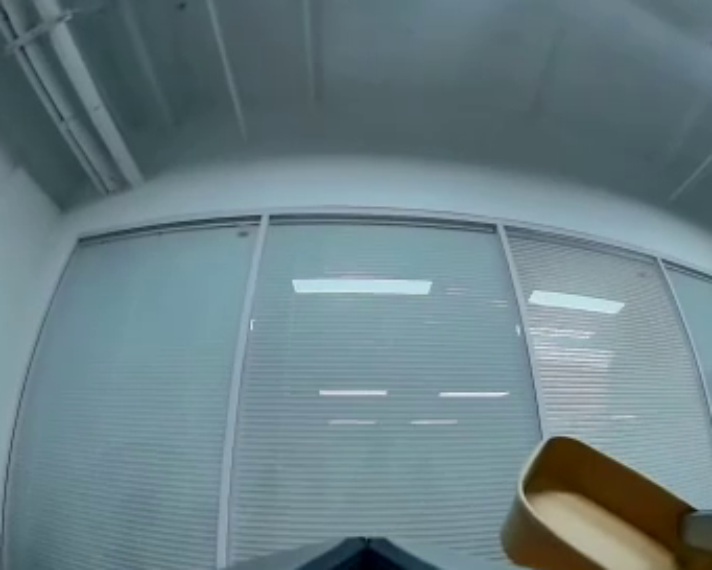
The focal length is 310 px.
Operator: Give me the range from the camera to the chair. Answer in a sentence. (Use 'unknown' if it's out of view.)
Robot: unknown
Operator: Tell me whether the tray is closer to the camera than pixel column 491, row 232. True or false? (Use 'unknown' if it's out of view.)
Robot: True
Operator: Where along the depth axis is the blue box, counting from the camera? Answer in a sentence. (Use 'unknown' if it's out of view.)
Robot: unknown
